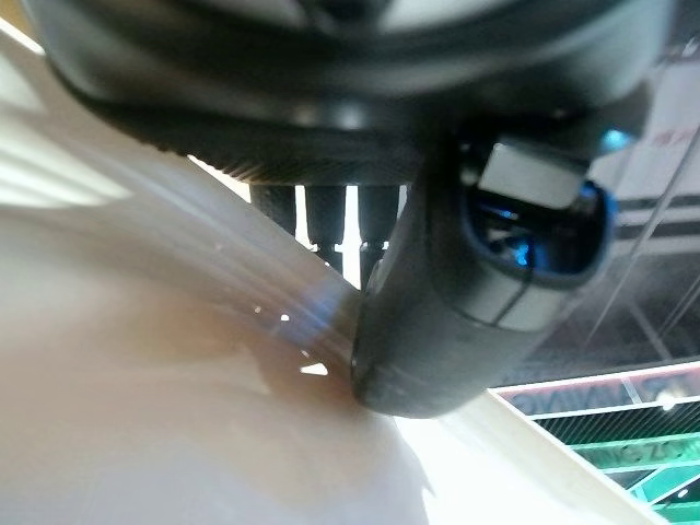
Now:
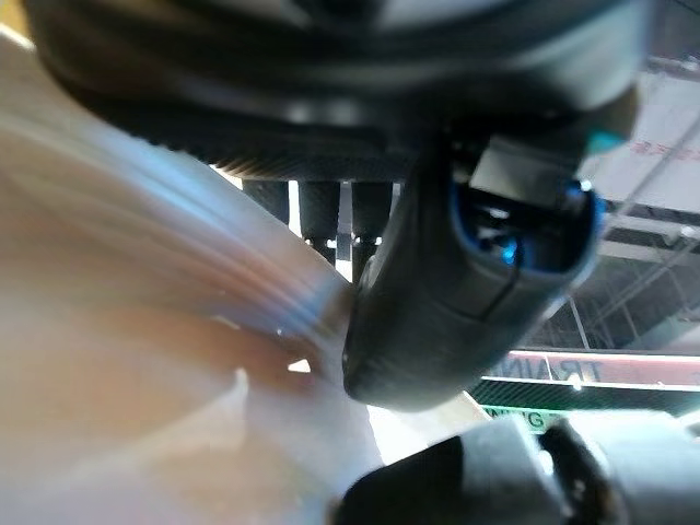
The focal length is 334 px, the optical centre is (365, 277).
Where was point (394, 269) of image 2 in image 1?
on the gripper
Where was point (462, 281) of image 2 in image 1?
on the gripper
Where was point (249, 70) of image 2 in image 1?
on the gripper
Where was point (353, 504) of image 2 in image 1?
out of view
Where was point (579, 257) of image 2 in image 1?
on the gripper
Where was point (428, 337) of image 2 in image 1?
on the gripper
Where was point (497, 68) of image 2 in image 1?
on the gripper
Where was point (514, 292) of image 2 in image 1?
on the gripper
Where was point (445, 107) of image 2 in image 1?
on the gripper
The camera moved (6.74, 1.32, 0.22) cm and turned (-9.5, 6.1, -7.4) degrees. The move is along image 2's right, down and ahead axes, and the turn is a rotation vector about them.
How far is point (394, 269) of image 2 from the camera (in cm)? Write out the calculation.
Same point in image 1: it moves with the camera, so can't triangulate
Estimated depth ~ 6.1 cm
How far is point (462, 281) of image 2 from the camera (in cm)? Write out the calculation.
Same point in image 1: it moves with the camera, so can't triangulate
Estimated depth ~ 5.1 cm
